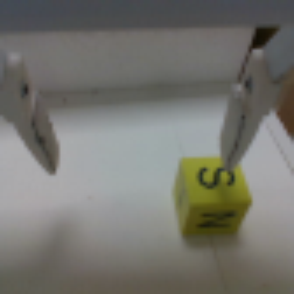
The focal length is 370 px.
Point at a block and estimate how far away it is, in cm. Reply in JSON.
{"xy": [211, 197], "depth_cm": 19.0}
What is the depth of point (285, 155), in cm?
25.8
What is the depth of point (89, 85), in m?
0.28
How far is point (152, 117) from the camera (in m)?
0.27
